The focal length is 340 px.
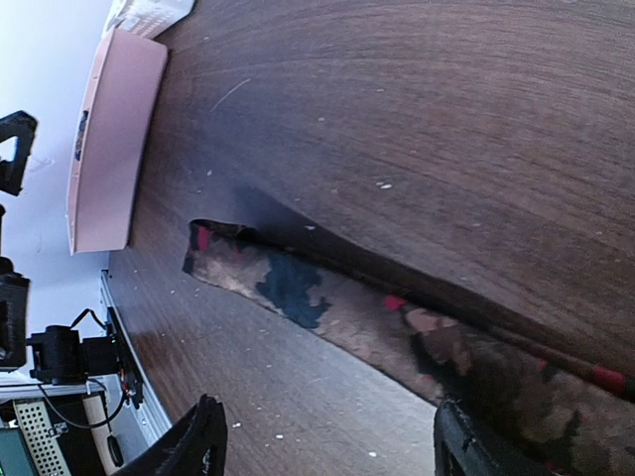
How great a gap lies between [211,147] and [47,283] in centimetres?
55.9

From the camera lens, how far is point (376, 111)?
14.2 cm

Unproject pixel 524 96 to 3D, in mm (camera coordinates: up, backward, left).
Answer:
(49, -97, -71)

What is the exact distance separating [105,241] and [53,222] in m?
0.242

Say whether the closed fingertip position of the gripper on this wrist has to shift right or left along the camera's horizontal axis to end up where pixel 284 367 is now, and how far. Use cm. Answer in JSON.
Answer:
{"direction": "left", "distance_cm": 2.3}

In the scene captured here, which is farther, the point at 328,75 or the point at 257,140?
the point at 257,140

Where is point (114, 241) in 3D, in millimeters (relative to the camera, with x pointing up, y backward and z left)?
(-8, -400, 284)

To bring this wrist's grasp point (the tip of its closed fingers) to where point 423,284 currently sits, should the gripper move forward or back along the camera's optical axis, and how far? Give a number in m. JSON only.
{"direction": "forward", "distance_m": 0.033}

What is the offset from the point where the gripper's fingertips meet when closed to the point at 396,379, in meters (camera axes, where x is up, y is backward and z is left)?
(0.001, -0.024, -0.026)

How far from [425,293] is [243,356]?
0.138 meters

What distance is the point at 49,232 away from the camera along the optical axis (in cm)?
49.2

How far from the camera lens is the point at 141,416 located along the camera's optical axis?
1.320 feet

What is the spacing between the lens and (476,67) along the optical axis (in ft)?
0.358

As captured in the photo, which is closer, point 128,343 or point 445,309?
point 445,309

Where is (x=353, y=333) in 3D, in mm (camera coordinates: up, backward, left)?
(-38, -127, -12)

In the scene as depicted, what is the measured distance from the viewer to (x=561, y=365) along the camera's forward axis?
0.282 feet

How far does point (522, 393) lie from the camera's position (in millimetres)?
85

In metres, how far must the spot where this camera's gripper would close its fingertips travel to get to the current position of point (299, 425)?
0.097

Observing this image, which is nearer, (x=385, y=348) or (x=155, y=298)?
(x=385, y=348)

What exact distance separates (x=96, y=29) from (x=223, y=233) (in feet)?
1.851

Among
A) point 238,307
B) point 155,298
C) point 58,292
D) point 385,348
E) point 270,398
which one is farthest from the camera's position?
point 58,292

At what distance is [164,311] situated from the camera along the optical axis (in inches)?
12.43

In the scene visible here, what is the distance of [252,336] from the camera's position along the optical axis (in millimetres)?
203

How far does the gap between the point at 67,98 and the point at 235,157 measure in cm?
48.4

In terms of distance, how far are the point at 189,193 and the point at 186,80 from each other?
13.1cm

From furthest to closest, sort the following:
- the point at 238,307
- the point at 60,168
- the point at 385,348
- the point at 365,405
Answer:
the point at 60,168 → the point at 238,307 → the point at 365,405 → the point at 385,348

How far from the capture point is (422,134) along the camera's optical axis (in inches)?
4.99
